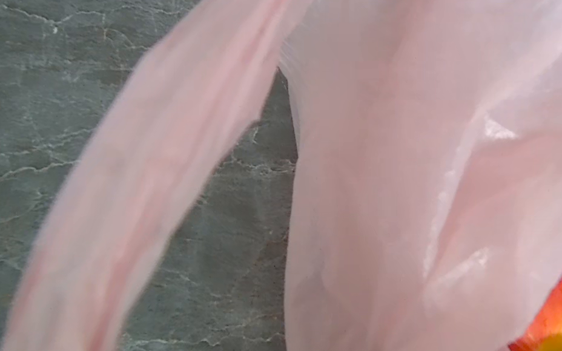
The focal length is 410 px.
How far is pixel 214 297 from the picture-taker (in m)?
0.162

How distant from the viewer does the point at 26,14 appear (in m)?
0.181

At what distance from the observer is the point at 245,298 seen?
162 millimetres

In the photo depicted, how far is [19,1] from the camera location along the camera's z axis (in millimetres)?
181

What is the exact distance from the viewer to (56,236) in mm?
167

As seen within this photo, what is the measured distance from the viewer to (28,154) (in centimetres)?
17.2

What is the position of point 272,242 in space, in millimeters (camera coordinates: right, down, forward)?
(-1, 24, 164)

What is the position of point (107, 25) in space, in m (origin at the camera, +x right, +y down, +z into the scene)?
(-0.063, -0.054, 0.180)

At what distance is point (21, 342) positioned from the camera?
0.529 ft

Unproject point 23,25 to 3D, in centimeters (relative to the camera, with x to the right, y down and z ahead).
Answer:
(-9.0, -5.2, 18.0)

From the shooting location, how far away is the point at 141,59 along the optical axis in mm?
177

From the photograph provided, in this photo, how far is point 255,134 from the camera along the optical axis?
17.2 centimetres
